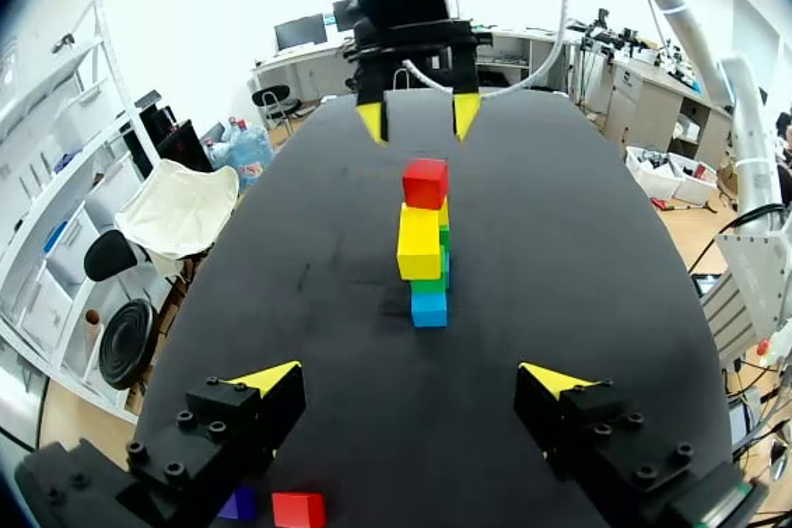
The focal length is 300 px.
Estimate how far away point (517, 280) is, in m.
0.29
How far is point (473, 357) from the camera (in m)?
0.25
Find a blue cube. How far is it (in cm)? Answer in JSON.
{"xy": [427, 306], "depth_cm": 25.1}
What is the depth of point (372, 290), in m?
0.30
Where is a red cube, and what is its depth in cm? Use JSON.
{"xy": [424, 175], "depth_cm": 22.4}
